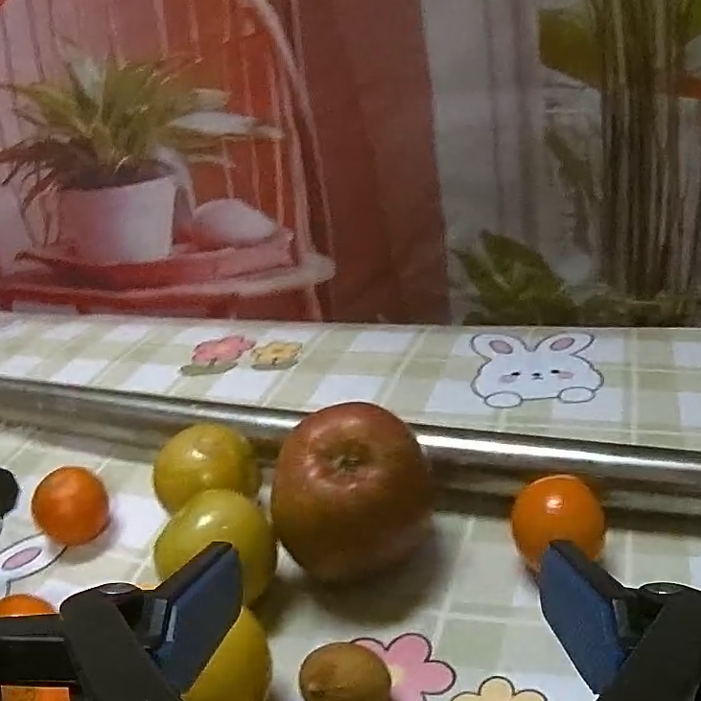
<question>If an outpainting tool extended the scene outward past the red apple at (x=352, y=496), away from the small orange citrus fruit at (x=554, y=509), which border would grow, right or left?</question>
<answer>left</answer>
<question>Of the red apple at (x=352, y=496) and the small orange citrus fruit at (x=554, y=509), how many sit further left in the photo than the small orange citrus fruit at (x=554, y=509): one or none?</question>
<answer>one</answer>
